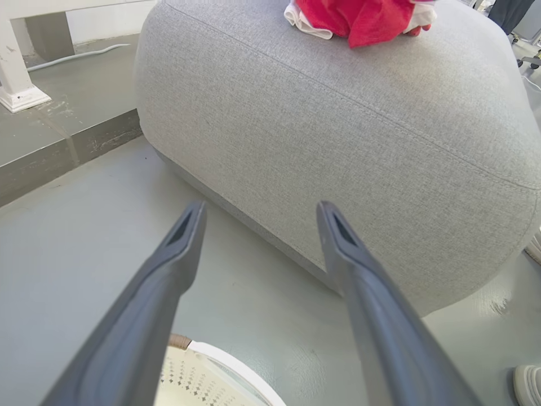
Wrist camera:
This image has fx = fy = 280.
**Question:** Where along the depth axis is the point at (x=472, y=322), counting from the camera?
**Answer:** 535 mm.

**Question:** Quick sanity check: the point at (x=527, y=137) more than 200 mm out from the camera?
**Answer:** Yes.

**Question:** What distance is the point at (x=202, y=90) from the camera at?
**Answer:** 324 mm.

**Question:** What's the depth of the point at (x=209, y=330) in this frame?
**Answer:** 396 mm.

**Question:** How far back from the lens is the point at (x=386, y=44)?
**Answer:** 314 mm.

**Question:** Could you estimate how far the point at (x=109, y=82) is from the camera?
**Answer:** 582 mm.

**Question:** Need depth of the point at (x=34, y=313) from the camera.
**Answer:** 340 mm.

